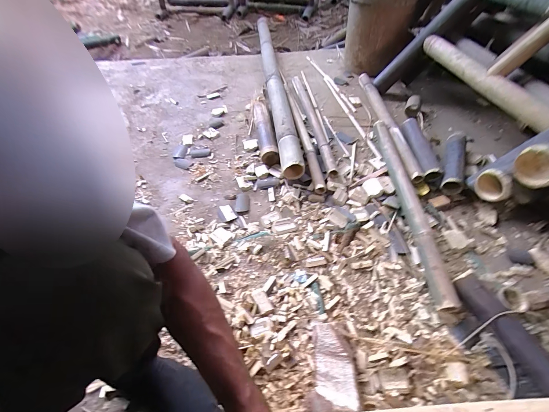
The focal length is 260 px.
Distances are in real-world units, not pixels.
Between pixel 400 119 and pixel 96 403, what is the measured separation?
1.199 metres

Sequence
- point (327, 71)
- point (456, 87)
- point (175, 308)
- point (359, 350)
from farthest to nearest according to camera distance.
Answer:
point (327, 71) → point (456, 87) → point (359, 350) → point (175, 308)

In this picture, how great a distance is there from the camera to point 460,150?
30.79 inches

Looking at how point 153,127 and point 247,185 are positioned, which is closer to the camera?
point 247,185

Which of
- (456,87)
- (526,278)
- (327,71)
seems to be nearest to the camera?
(526,278)

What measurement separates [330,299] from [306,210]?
0.843 feet

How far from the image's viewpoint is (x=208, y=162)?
0.883m

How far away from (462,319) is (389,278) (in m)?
0.158

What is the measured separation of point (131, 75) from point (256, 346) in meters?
1.366

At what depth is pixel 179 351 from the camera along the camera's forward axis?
1.733ft

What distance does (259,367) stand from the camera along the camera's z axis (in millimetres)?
497

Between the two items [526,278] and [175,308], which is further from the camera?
[526,278]

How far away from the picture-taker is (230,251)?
2.182ft

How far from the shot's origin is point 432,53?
3.119ft

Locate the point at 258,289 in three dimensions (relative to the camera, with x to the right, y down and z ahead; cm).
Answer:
(-3.7, 19.6, 60.4)

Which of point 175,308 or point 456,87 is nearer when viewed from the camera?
point 175,308

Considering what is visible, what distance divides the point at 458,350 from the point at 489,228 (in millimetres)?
350

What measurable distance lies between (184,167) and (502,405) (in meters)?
0.903

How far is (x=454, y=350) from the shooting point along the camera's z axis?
507 mm

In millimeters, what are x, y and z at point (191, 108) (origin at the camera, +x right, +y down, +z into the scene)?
(-351, -413, 1099)

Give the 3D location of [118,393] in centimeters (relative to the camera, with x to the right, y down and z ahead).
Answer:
(-29.3, 35.1, 48.7)

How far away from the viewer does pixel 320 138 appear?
2.852 ft

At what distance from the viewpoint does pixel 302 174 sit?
30.74 inches
